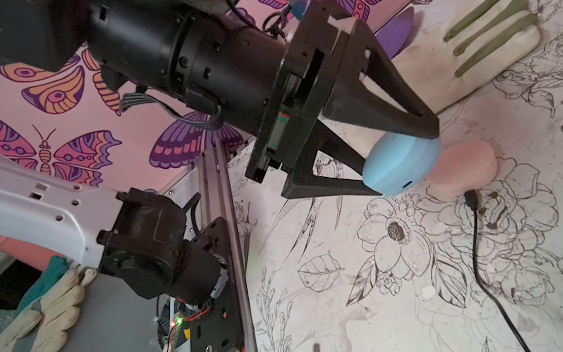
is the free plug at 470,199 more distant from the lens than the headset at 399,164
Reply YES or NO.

YES.

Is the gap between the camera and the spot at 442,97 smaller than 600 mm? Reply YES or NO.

YES.

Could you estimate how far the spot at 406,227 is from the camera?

311 mm.

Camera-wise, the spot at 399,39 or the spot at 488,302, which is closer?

The spot at 488,302.

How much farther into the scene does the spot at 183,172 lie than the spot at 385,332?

446 mm.

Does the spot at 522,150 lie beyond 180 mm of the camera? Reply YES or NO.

YES.

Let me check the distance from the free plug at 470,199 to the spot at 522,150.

64 mm.

